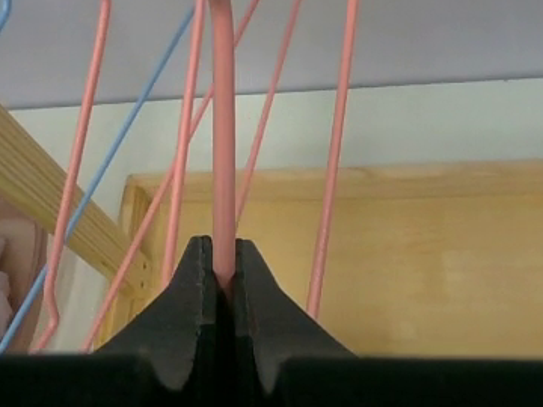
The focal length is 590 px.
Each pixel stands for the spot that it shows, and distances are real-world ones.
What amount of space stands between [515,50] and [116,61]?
484 mm

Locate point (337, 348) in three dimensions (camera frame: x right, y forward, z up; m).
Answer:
(0.008, 0.079, -0.019)

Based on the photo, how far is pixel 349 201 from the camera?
688 mm

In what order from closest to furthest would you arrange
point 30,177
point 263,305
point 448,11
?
1. point 263,305
2. point 30,177
3. point 448,11

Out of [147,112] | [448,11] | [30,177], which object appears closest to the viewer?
[30,177]

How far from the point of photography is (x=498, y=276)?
627 mm

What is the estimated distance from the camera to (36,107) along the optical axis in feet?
2.714

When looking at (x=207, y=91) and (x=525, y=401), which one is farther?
(x=207, y=91)

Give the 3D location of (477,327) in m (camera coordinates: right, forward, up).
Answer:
(0.204, 0.607, -0.123)

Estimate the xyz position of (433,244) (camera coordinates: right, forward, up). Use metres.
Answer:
(0.174, 0.652, -0.044)

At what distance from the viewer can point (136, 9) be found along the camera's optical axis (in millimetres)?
649

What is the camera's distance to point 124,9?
0.649 m

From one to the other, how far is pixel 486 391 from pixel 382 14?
666 millimetres

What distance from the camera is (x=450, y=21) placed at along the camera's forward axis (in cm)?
66.1

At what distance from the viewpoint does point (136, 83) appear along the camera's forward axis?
30.47 inches

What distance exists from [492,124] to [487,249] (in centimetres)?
16.7

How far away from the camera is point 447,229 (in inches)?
25.89

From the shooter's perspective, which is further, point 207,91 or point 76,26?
point 207,91

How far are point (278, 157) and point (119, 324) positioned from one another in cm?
27.5

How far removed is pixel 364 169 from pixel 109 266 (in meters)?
0.290

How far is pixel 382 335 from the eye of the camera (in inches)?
24.21

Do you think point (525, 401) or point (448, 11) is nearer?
point (525, 401)

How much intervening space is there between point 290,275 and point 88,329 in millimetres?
236
